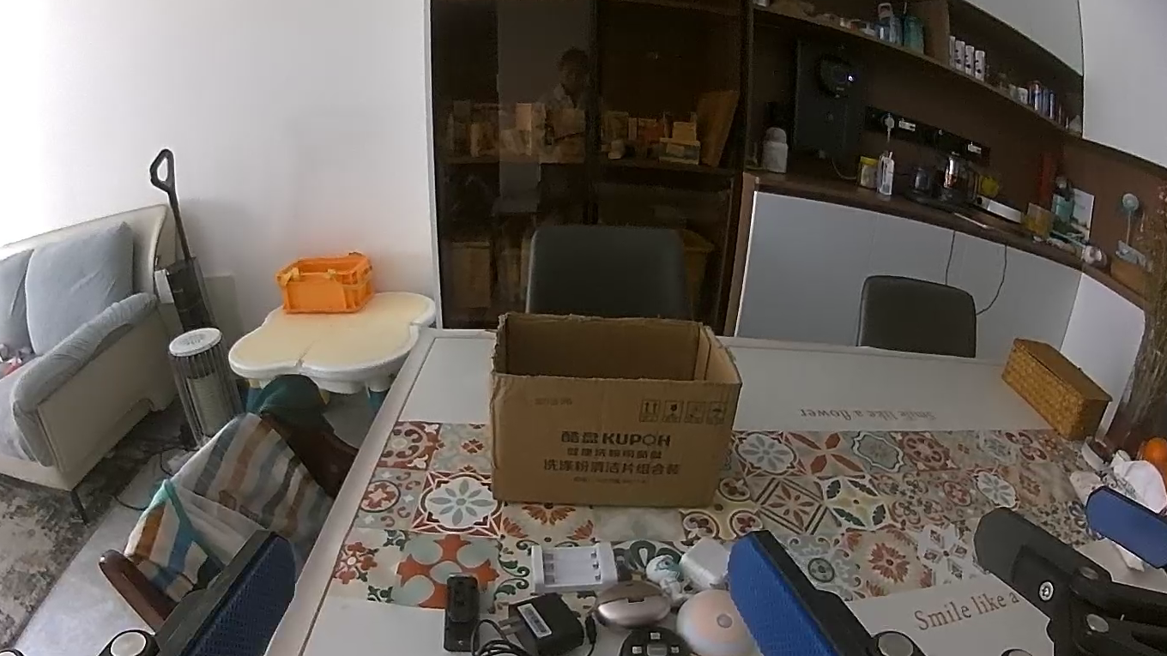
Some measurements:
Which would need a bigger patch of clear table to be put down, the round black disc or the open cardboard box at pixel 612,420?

The open cardboard box

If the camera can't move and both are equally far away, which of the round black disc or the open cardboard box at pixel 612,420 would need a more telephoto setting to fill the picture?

The round black disc

